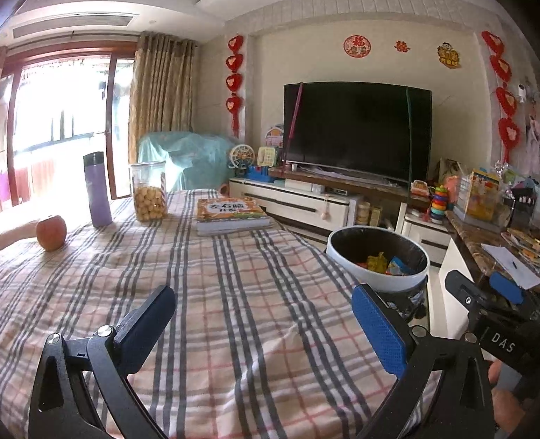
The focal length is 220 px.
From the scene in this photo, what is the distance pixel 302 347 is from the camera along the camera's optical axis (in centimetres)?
19.2

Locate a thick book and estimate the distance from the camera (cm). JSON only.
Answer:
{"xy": [232, 213], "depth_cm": 49.0}

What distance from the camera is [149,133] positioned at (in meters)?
2.109

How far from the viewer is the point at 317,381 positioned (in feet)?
0.505

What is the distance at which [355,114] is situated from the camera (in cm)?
136.2

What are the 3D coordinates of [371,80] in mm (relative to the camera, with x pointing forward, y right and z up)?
(1357, 848, 1142)

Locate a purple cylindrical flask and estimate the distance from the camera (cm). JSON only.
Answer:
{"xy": [97, 189], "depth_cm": 41.6}

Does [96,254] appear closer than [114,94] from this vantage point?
Yes

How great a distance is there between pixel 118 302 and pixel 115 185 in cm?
256.4

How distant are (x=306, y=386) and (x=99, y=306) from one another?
0.881ft

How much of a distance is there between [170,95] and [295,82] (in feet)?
5.221

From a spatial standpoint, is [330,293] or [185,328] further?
[330,293]

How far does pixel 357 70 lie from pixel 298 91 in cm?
56.4

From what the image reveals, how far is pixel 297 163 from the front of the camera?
5.813 ft

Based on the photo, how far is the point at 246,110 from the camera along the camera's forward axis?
80.99 inches

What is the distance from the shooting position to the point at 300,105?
62.79 inches

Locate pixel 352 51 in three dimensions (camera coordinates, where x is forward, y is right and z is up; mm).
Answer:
(1349, 733, 1451)

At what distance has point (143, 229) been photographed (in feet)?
1.446

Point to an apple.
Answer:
(51, 232)

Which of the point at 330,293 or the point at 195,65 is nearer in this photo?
the point at 330,293
